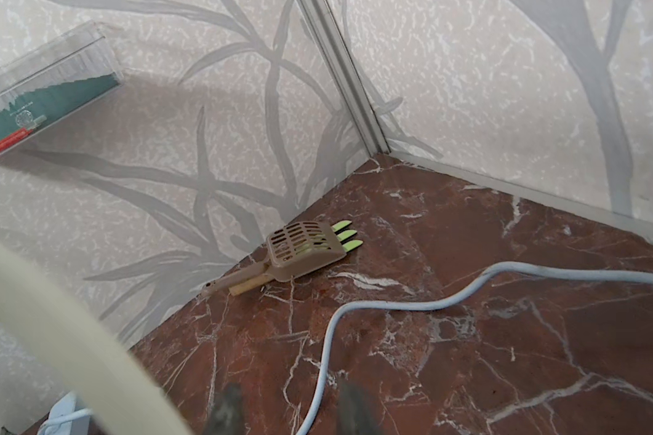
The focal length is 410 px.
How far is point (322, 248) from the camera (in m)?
0.542
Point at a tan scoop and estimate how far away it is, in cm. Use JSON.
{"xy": [303, 245], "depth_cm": 55.2}
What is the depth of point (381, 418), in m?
0.352
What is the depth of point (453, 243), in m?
0.472
